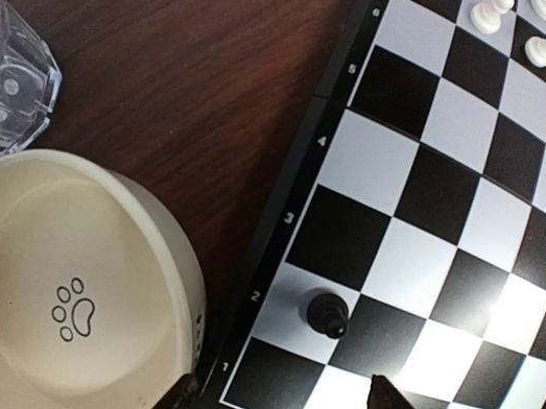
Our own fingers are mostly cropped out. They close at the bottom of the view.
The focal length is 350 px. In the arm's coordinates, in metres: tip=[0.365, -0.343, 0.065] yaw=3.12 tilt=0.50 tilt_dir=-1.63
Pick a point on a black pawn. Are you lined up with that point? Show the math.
Black pawn: pixel (326, 314)
Going straight down, the gripper lands at: (282, 355)
Offset right in the image: about 0.016 m
Offset up in the image: about 0.018 m
Image right, in the arm's axes = (cos(yaw), sin(yaw)) = (cos(3.12), sin(3.12)) = (-1.000, 0.022)
Image up, in the arm's axes = (-sin(yaw), cos(yaw)) = (-0.022, -1.000)
Move = offset right * image right + offset up * image up = 0.016 * (-1.000, 0.022) + 0.018 * (-0.022, -1.000) = (-0.016, -0.018) m
Goal = tip + move = (0.365, -0.343) + (-0.016, -0.018) = (0.349, -0.361) m
Length of the move = sqrt((-0.016)^2 + (-0.018)^2) = 0.024 m
Lined up (within 0.02 m)? 0.024 >= 0.02, so no
